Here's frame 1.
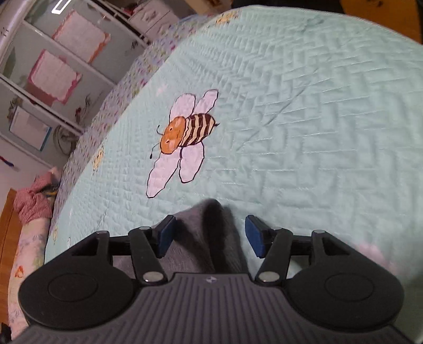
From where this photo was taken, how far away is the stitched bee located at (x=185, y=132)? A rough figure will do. It's about 26 centimetres away.
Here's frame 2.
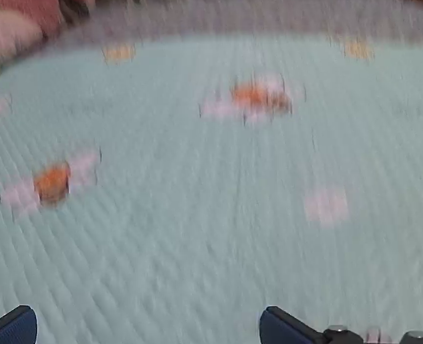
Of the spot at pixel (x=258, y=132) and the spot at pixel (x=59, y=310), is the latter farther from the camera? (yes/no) no
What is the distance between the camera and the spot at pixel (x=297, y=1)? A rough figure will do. The camera is 130 centimetres from the spot at pixel (x=297, y=1).
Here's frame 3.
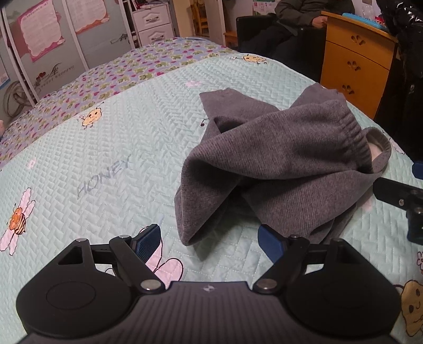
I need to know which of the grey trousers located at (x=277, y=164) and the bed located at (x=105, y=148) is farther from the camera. The bed sits farther back.
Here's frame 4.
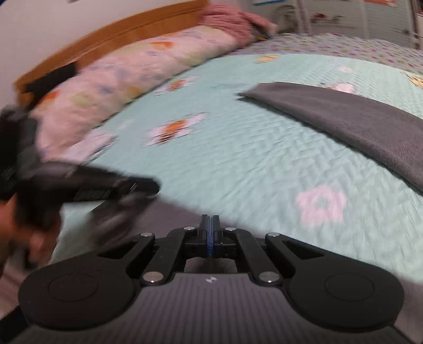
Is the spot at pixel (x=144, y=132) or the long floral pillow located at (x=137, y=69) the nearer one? Looks like the spot at pixel (x=144, y=132).
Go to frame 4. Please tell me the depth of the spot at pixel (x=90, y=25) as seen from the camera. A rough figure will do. Roughly 90 centimetres.
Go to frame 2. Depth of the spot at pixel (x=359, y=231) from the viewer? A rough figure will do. Close to 34 centimetres.
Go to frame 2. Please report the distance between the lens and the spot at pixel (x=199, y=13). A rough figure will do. It's 120 centimetres away.
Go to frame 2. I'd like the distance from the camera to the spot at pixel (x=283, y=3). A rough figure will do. The camera is 127 centimetres from the spot at pixel (x=283, y=3).
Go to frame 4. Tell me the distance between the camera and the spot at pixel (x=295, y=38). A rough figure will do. The camera is 94 centimetres from the spot at pixel (x=295, y=38).
